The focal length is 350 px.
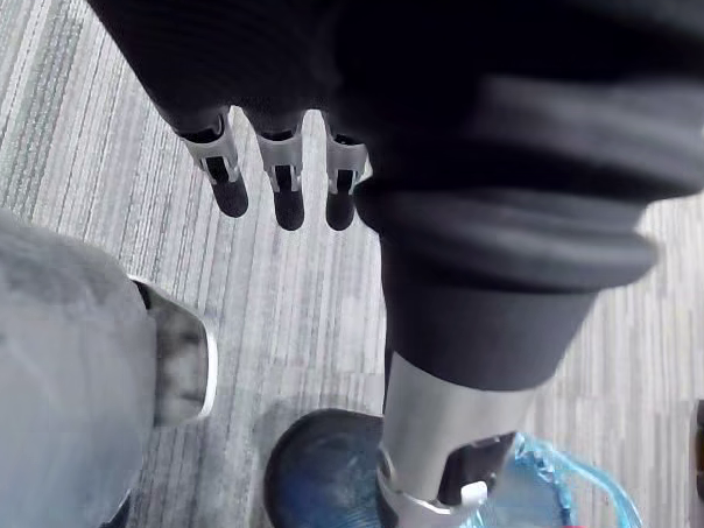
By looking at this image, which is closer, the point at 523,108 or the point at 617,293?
the point at 523,108

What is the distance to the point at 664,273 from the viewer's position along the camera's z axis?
1049 millimetres

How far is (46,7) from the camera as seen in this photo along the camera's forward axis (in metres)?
0.364

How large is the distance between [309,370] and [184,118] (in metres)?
0.396

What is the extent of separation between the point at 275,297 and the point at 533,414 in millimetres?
564

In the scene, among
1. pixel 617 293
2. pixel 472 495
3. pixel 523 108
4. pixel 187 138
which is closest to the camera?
pixel 523 108

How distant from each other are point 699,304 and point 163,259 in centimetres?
161.4

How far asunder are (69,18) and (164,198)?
20.6 centimetres

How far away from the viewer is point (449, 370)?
70mm

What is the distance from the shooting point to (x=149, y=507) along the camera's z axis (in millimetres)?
354

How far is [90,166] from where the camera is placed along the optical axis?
0.363m

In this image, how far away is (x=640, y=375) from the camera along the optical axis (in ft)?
3.006

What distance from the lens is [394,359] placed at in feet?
0.261

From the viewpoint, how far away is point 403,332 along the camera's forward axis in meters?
0.073

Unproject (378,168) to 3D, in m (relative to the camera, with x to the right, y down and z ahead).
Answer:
(0.005, -0.018, 0.066)

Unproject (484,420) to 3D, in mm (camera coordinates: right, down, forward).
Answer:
(29, 34, 75)

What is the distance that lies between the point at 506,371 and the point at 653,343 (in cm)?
123.4

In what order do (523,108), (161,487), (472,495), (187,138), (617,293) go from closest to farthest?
(523,108)
(472,495)
(187,138)
(161,487)
(617,293)

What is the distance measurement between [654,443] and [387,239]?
1288mm

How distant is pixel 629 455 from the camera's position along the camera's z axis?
2.788 feet

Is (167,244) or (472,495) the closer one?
(472,495)

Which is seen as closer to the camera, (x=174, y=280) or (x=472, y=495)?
(x=472, y=495)

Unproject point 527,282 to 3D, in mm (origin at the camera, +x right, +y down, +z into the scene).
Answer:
(29, 3, 58)
